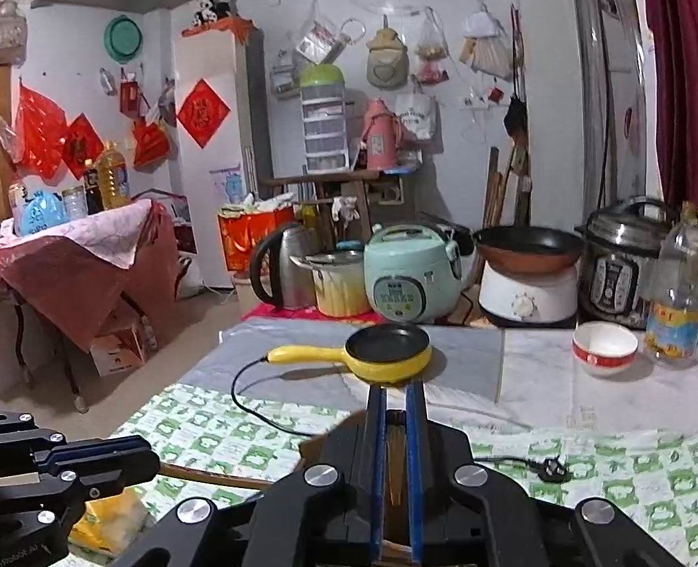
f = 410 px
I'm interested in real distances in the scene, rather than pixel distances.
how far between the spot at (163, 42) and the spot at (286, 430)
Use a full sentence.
The real-world distance between the spot at (163, 42) and the spot at (286, 430) is approximately 10.2 ft.
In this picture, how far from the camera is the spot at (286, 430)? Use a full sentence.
From the viewpoint of this photo, the spot at (286, 430) is 1.9 ft away.
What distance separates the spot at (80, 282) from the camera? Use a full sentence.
From the lens, the spot at (80, 282) is about 4.6 ft away.
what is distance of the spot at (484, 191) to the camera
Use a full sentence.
Looking through the camera, the spot at (484, 191) is about 7.5 ft away.
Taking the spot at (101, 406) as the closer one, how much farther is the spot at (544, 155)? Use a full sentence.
From the viewpoint, the spot at (544, 155) is farther than the spot at (101, 406) by approximately 1.3 ft.
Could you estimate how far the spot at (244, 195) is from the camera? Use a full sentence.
The spot at (244, 195) has a depth from the camera of 7.8 ft.
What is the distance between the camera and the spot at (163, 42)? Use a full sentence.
The distance between the lens and the spot at (163, 42) is 8.2 ft.
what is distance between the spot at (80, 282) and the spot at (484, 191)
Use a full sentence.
From the spot at (80, 282) to the spot at (484, 191) it is 7.1 ft.
